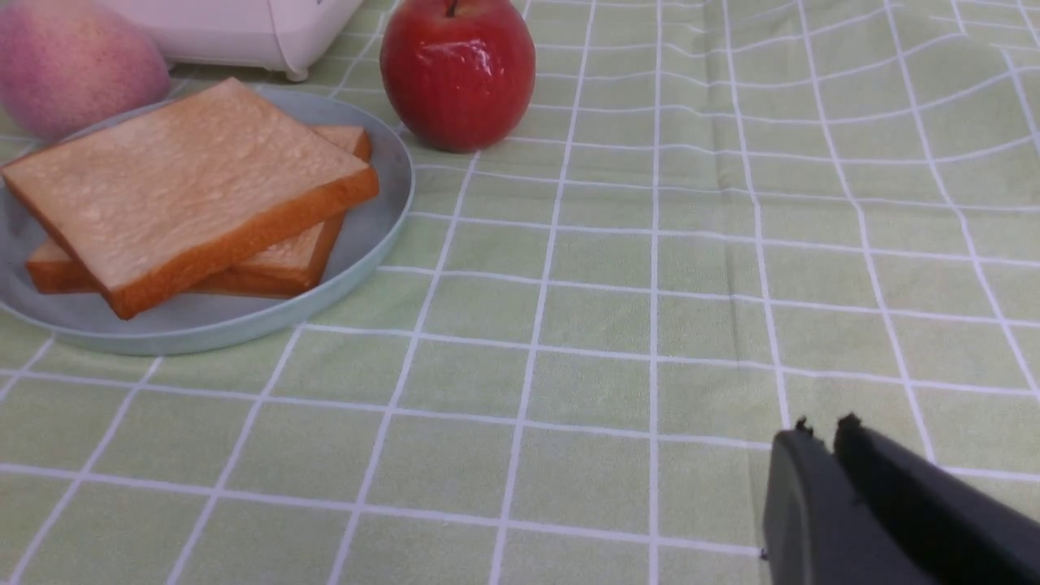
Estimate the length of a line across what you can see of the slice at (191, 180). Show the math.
True size ≈ 11.3 cm
Edges: (60, 246), (303, 125)
Size in the image = √((303 − 60)² + (246 − 125)²) = 271 px
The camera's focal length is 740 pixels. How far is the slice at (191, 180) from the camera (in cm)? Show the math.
Depth = focal length × true size ÷ size in the image = 740 × 11.3 ÷ 271 = 30.9 cm
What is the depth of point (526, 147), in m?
0.40
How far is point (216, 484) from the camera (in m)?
0.25
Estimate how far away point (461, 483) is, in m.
0.25
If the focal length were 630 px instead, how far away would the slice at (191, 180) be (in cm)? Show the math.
Depth = focal length × true size ÷ size in the image = 630 × 11.3 ÷ 271 = 26.3 cm
